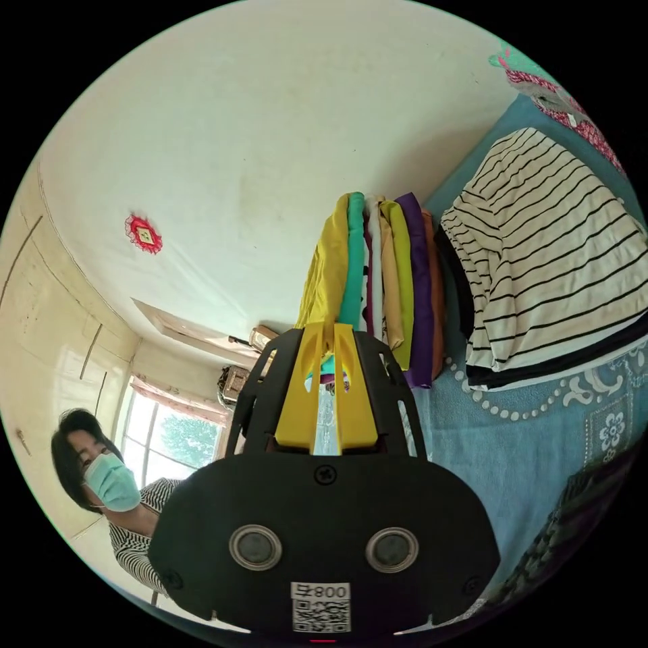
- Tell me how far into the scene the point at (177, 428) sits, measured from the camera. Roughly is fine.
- 10 feet
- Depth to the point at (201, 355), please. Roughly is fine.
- 10 feet
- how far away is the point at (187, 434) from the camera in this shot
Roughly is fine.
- 10 feet
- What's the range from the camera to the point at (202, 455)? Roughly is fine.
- 10 feet
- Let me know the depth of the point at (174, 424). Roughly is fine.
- 10 feet
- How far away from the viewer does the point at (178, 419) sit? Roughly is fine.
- 10 feet
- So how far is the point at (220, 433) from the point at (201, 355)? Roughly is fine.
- 6 feet
